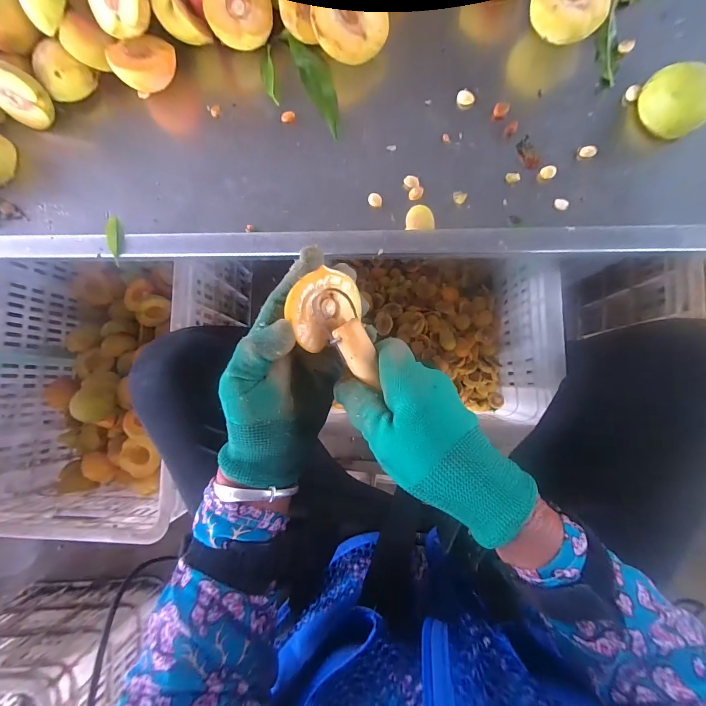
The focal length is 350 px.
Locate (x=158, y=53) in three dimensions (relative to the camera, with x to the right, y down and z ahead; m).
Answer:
(-0.209, -0.322, 0.372)

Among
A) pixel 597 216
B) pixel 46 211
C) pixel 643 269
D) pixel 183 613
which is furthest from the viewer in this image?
pixel 643 269

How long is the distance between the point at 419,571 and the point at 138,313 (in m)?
0.605

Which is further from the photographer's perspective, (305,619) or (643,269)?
(643,269)

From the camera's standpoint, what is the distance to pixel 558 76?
1.165ft

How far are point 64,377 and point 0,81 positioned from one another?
0.505 meters

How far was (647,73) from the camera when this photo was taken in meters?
0.341

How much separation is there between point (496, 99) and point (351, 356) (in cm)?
32.6

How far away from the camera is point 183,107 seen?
39.7 cm

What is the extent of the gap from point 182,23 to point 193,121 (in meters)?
0.086

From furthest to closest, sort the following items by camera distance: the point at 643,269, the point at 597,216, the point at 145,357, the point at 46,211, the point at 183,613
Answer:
the point at 643,269
the point at 46,211
the point at 597,216
the point at 145,357
the point at 183,613

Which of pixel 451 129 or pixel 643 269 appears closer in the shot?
pixel 451 129

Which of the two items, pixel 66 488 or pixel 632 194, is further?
pixel 66 488

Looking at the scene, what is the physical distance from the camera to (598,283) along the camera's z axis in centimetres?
63.5

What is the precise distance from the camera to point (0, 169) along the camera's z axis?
38.7 centimetres

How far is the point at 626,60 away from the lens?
0.347m

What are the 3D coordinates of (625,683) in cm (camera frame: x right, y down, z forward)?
(14.7, 17.9, 18.7)

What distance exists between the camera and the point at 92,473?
0.632 meters

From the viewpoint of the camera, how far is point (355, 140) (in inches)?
14.50

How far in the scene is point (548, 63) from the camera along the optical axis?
0.358 m

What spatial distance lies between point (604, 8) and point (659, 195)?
0.181 metres

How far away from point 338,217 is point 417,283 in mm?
318

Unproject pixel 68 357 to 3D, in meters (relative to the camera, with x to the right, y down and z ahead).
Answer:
(-0.570, 0.009, 0.692)
